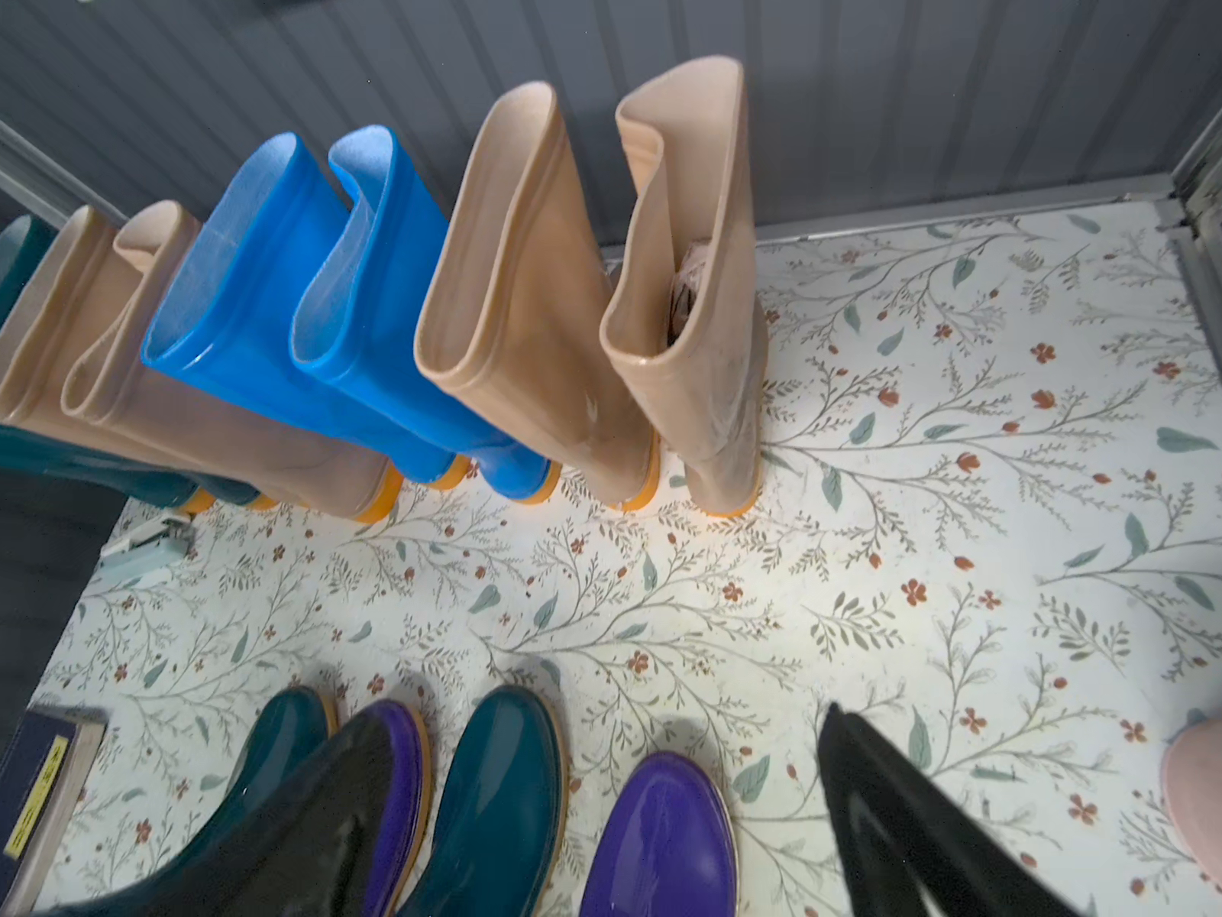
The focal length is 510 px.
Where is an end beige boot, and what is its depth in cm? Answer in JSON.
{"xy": [87, 361], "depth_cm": 30.9}
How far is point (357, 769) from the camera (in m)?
0.08
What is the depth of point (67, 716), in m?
0.53
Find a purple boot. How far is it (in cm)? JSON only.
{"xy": [662, 870], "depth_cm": 31.8}
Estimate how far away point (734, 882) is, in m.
0.32
